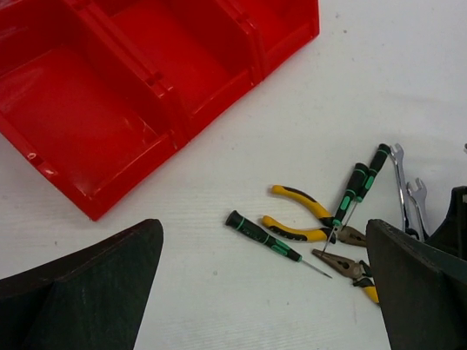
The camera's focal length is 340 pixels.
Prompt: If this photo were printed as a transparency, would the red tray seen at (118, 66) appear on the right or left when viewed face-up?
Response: Left.

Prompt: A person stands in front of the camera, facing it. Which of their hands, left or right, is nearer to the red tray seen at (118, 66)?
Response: Right.

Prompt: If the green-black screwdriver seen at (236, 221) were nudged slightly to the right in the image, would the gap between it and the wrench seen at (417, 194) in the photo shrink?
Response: Yes.

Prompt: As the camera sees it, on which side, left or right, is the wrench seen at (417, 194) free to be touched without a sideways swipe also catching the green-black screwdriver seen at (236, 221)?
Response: Right.

